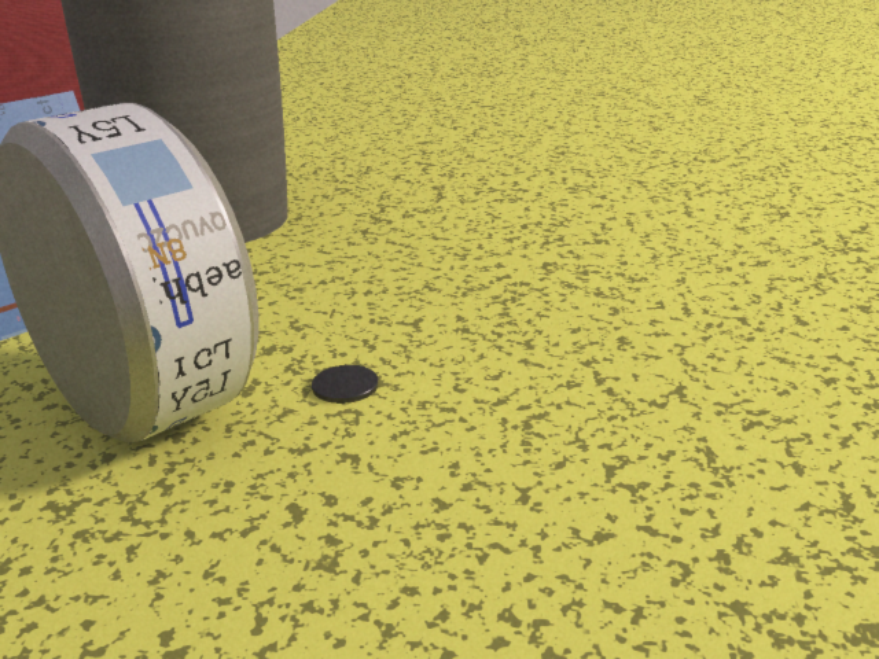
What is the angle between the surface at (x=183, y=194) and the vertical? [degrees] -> Around 39 deg
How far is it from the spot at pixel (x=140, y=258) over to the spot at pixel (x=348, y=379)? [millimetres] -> Around 84 mm
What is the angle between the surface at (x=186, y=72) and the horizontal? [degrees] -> Around 89 deg
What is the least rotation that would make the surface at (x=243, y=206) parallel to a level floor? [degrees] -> Around 86 deg
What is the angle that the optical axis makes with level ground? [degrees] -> Around 27 deg
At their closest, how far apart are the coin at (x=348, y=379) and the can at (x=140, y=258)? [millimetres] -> Around 24 mm
